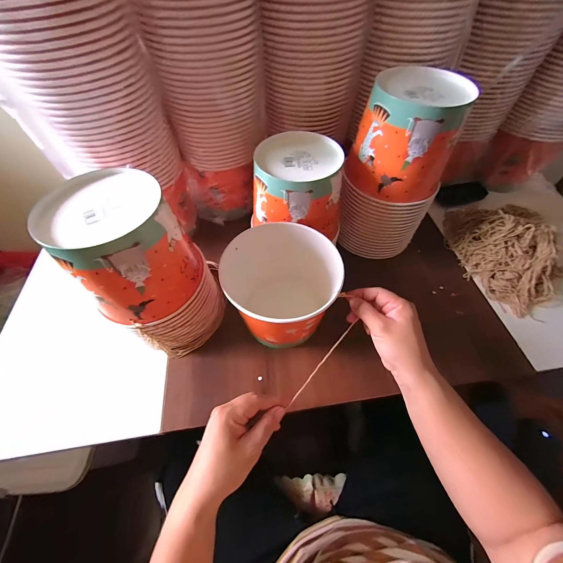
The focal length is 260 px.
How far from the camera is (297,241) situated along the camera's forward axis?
0.386m

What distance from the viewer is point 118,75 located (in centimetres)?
32.8

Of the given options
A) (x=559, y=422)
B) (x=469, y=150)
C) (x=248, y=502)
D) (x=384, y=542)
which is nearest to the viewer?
(x=384, y=542)

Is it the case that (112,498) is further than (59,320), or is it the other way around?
(112,498)

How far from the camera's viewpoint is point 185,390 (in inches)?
15.13

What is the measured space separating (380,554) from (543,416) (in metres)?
0.619

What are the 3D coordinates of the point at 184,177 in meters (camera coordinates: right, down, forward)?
(-0.191, -0.206, 0.510)

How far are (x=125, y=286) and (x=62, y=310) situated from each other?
0.382 metres

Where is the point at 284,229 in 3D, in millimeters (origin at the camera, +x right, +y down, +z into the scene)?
(4, -77, 383)

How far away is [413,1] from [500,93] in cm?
23.9

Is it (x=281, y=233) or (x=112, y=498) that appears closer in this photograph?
(x=281, y=233)

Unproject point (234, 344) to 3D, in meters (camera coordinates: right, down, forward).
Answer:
(-0.078, 0.105, 0.428)

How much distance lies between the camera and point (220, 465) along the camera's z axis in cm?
25.6

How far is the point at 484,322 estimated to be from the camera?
45.9 cm

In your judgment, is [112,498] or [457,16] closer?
[457,16]

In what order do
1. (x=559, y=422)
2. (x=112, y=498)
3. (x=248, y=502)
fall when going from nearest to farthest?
(x=248, y=502) → (x=559, y=422) → (x=112, y=498)

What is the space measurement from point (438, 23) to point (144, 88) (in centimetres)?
41.6

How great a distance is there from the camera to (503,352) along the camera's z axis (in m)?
0.434

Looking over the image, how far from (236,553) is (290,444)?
197 millimetres

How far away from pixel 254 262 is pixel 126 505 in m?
1.106

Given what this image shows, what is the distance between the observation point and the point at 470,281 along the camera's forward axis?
0.496 m

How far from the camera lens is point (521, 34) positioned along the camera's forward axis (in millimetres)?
382

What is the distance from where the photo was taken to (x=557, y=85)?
17.98 inches
